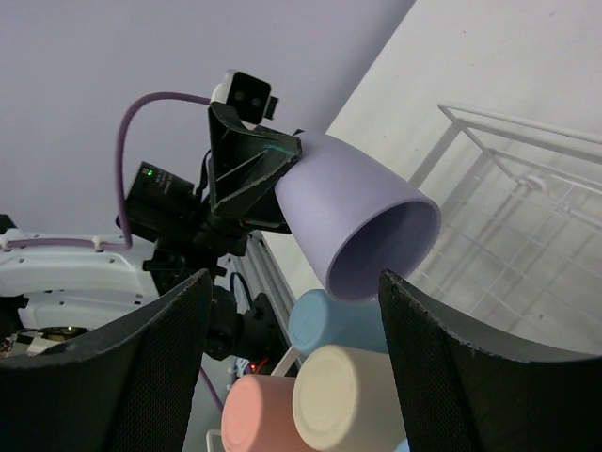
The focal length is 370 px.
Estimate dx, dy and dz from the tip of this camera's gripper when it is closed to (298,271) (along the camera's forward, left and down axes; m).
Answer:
(0.466, -0.001, 0.054)

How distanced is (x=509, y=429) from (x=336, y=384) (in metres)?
0.169

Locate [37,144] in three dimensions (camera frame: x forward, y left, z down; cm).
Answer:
(63.8, 45.9, -14.4)

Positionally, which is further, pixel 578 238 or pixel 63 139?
pixel 63 139

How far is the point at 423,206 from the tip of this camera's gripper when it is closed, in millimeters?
94

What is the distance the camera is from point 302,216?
20.6cm

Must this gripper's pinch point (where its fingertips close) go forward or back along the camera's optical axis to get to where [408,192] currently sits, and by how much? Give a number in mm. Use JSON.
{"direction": "forward", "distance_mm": 38}

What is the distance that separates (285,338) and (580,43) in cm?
51.0

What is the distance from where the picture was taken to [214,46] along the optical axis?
659mm

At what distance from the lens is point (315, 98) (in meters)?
0.760

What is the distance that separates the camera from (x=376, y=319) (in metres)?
0.310

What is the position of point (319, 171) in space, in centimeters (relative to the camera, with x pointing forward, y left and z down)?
(21.0, -1.1, -3.1)

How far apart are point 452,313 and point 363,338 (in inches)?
8.24

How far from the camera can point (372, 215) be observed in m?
0.176

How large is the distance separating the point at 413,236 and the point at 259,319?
0.453m

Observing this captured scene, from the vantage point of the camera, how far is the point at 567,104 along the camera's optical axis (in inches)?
14.32

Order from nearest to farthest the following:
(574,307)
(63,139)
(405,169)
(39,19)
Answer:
(574,307)
(405,169)
(39,19)
(63,139)

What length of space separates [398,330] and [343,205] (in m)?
0.081

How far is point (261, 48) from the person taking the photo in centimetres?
68.4

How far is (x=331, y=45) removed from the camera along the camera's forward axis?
72.3 cm

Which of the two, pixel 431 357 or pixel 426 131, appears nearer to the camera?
pixel 431 357

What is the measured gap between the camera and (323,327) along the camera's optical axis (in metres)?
0.286

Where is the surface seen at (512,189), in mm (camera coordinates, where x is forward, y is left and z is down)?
(373, -217, -38)

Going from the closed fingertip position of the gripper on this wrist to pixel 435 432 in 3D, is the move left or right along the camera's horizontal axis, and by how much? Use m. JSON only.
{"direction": "right", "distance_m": 0.035}

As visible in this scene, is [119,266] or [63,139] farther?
[63,139]

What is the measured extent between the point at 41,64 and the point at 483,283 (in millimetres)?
715

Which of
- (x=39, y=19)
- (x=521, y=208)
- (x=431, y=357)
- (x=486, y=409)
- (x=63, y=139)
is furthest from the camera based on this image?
(x=63, y=139)
